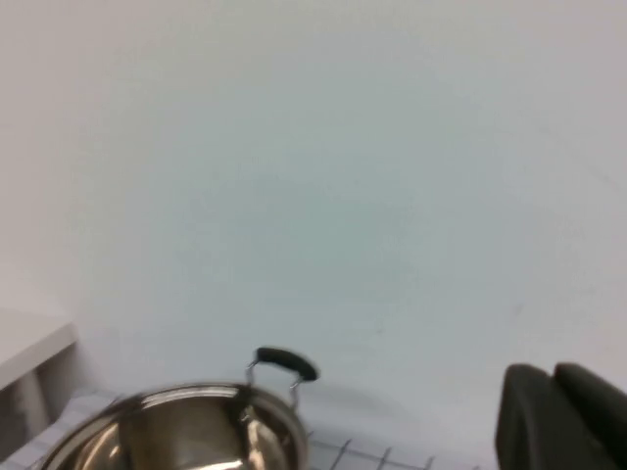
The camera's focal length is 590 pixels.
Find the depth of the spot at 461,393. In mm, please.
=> The depth is 605 mm.
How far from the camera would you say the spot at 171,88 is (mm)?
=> 625 mm, roughly.
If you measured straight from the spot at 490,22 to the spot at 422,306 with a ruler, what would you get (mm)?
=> I'd say 266 mm.
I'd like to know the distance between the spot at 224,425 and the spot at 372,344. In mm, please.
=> I'd say 173 mm.
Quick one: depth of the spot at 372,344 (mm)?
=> About 632 mm from the camera.
